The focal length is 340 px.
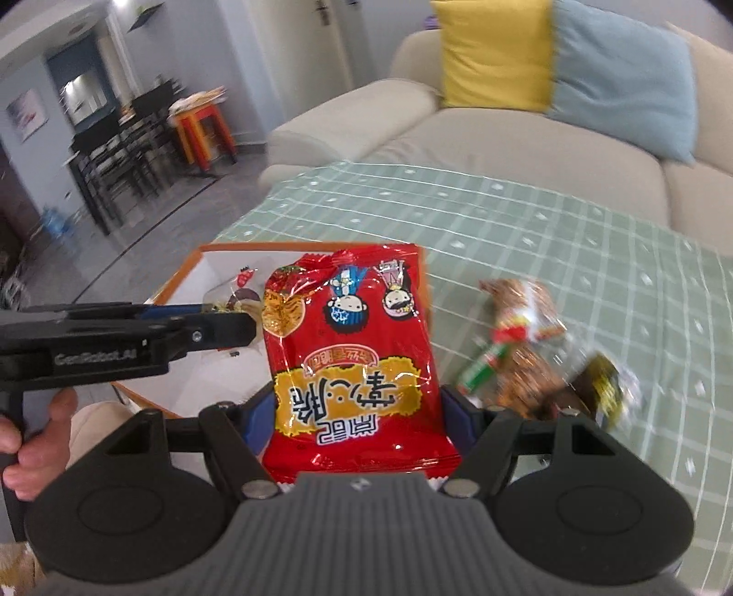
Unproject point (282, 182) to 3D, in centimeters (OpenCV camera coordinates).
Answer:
(-19.9, -31.9, 81.0)

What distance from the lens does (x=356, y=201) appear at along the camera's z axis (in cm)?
62.5

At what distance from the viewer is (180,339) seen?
141 millimetres

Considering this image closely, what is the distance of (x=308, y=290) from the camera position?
0.476ft

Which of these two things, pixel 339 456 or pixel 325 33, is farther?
pixel 325 33

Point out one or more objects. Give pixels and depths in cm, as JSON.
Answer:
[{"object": "worktop", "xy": [572, 238], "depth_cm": 43.7}]

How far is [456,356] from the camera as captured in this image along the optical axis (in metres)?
0.356

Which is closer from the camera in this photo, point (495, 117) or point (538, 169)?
point (538, 169)

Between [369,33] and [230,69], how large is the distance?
1146 millimetres

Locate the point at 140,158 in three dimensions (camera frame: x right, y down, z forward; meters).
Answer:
(-1.982, -1.349, 2.393)

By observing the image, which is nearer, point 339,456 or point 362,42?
point 339,456

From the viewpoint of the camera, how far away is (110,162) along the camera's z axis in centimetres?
232.0

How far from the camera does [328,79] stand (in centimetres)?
235.4

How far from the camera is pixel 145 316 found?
0.187 metres

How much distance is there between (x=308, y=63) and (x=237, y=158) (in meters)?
0.935

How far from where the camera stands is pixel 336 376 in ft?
0.425

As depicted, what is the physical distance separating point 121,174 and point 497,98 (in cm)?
302.1

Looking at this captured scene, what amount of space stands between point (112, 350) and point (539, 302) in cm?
35.7
